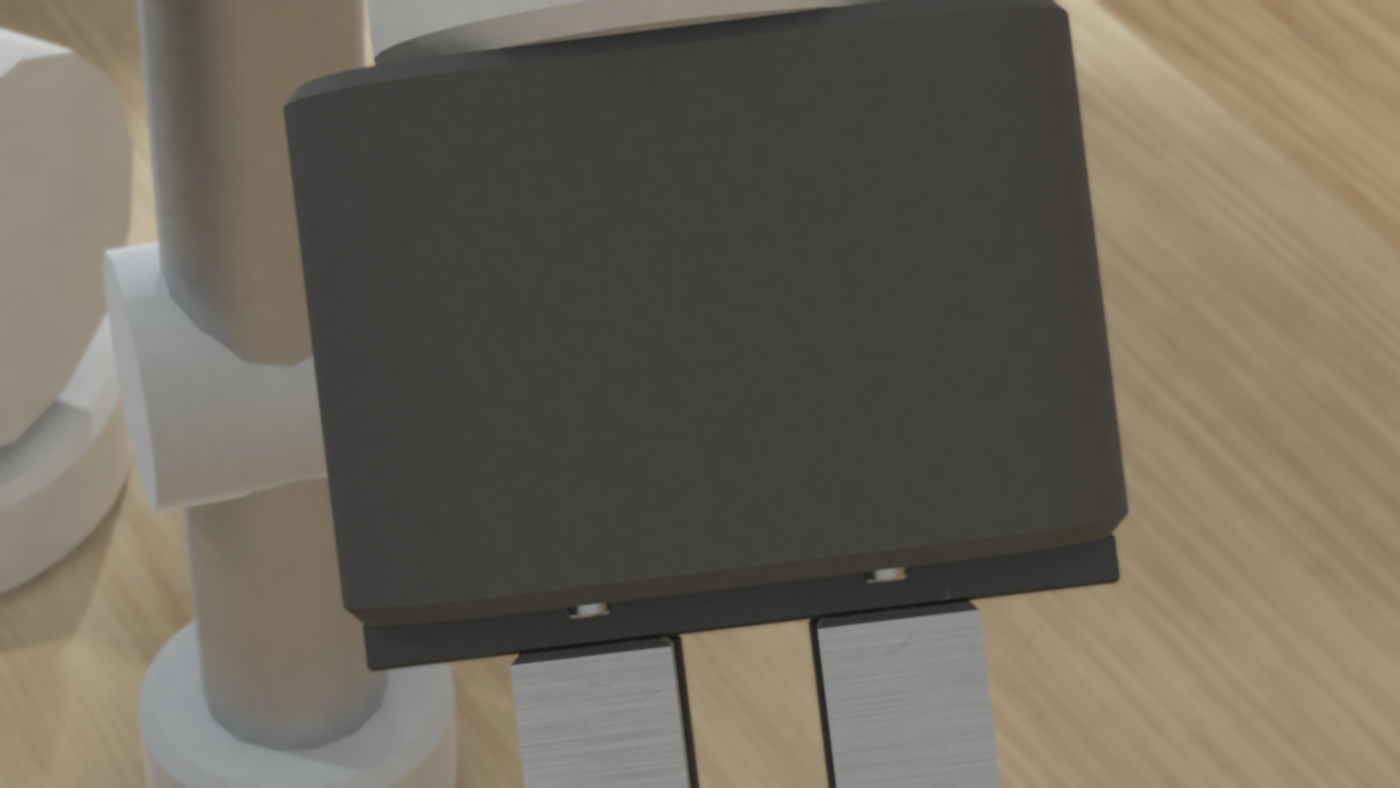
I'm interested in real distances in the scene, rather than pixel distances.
Please compute the straight-line distance between the point at column 92, row 275 and the point at column 491, row 523.
500 millimeters
Please compute the straight-line distance between the point at column 157, row 724 and the point at column 1017, row 252.
438 millimeters
Please compute the straight-line distance between the point at column 412, row 109 and the point at column 310, row 447.
332 millimeters
